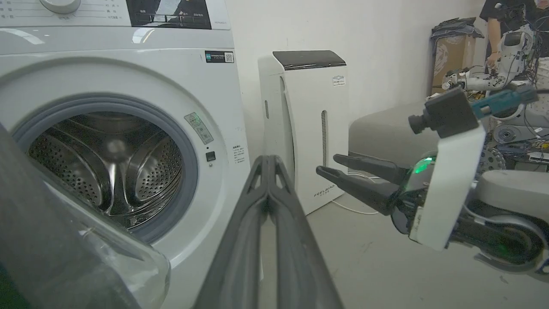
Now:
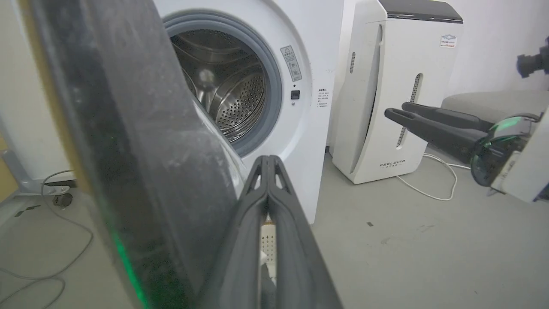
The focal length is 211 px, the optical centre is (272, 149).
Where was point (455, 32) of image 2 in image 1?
[342, 73]
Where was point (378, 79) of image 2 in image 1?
[291, 121]
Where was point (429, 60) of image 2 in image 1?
[328, 99]
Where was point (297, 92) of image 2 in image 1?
[212, 153]
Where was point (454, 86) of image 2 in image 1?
[357, 112]
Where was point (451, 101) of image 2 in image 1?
[357, 124]
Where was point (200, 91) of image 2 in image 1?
[111, 163]
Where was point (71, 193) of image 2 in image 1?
out of view
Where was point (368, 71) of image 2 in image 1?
[281, 116]
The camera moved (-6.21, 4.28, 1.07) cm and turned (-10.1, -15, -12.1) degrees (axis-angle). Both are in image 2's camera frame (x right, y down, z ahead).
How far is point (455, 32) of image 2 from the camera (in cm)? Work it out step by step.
In image 1: (342, 73)
Lens distortion: too large to triangulate
Depth: about 71.1 cm
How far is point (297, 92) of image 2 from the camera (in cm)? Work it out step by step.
In image 1: (212, 153)
Lens distortion: small
Without the rotation = (212, 153) rotated by (10.1, 15, 12.1) degrees = (272, 109)
Disparity in x = 272 - 297 = -25 px
Pixels from centre = 272 - 272 = 0 px
Depth = (focal length * move right - pixels from centre * move ahead) / disparity = (211 * (-6.21) - 0 * 1.07) / (-25) = (-1310.31 - 0) / (-25) = -1310.31 / (-25) = 52.4 cm
